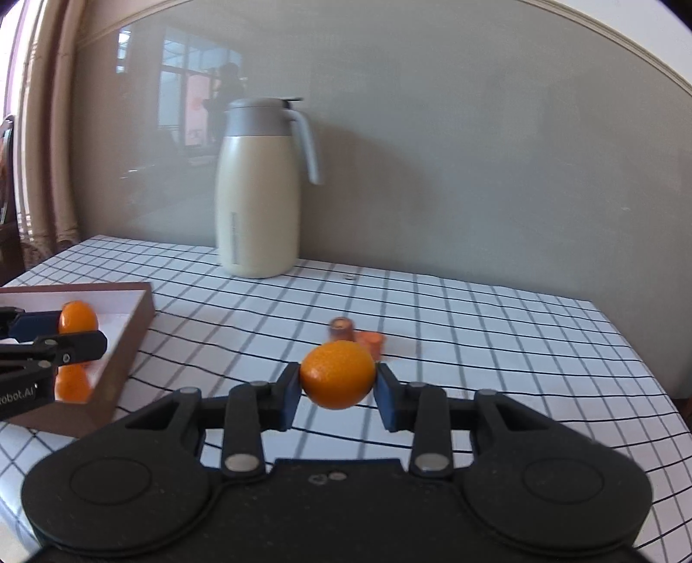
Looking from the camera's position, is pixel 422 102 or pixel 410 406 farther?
pixel 422 102

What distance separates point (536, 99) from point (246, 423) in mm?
607

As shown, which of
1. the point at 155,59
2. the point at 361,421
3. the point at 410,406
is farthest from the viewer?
the point at 155,59

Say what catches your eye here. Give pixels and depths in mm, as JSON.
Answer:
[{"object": "box", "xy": [139, 329], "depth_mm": 316}]

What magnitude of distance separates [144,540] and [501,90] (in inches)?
24.11

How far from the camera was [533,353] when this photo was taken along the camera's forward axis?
363 millimetres

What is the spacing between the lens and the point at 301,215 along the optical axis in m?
0.569

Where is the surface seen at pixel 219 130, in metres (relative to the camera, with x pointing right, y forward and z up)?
(-0.226, 0.525, 0.310)

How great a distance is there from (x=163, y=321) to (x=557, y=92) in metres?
0.717

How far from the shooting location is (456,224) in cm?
52.6

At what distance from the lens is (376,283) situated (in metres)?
0.513

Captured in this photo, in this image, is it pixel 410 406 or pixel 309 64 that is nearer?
pixel 410 406

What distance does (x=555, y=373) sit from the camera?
12.76 inches

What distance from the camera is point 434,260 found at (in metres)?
0.560

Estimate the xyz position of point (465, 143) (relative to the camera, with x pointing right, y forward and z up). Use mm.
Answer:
(207, 465, 250)

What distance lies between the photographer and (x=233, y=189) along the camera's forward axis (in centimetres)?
43.4

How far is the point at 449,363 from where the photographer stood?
0.344 metres

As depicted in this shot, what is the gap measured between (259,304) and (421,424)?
14.84 inches
